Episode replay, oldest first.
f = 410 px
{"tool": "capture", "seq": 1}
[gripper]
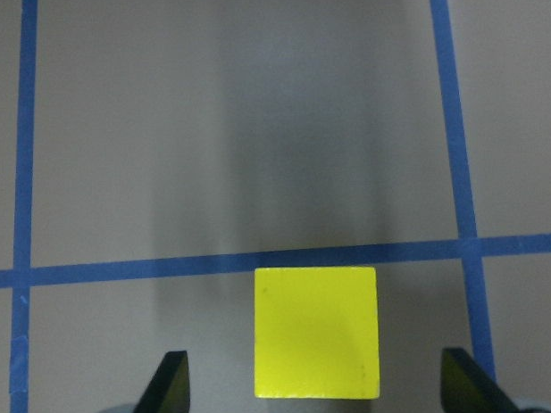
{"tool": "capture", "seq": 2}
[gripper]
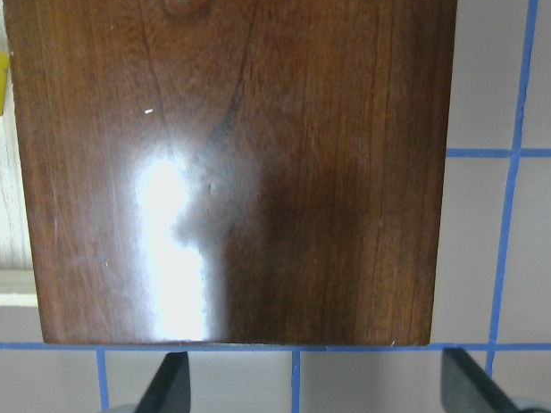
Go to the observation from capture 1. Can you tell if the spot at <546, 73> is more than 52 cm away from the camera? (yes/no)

No.

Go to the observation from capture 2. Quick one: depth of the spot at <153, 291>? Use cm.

26.9

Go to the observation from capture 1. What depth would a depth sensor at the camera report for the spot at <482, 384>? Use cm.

11.7

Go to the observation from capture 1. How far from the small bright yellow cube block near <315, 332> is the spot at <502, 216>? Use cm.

12.3

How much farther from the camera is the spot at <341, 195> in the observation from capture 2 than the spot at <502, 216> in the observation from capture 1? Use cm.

3.9

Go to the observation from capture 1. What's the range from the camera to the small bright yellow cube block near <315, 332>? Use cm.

16.6

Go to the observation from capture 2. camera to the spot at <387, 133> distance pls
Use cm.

24.8

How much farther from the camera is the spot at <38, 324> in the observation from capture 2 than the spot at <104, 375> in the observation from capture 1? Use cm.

28.8

